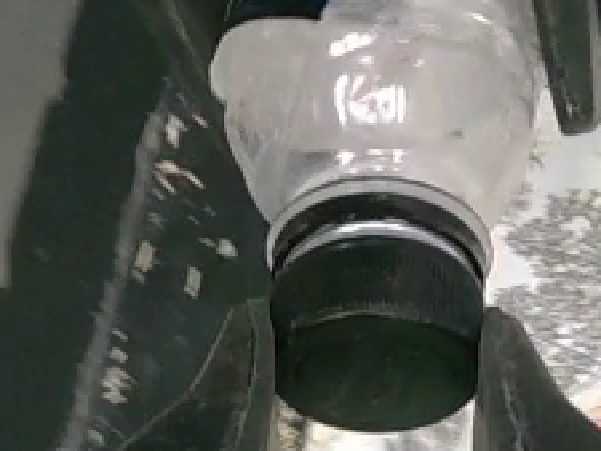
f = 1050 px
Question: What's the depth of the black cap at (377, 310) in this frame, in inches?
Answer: 5.1 inches from the camera.

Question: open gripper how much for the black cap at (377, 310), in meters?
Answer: Somewhere near 0.027 meters.

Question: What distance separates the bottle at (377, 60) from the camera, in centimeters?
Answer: Looks like 15.1 centimeters.

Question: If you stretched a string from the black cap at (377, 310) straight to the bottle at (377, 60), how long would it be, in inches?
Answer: ~1.6 inches

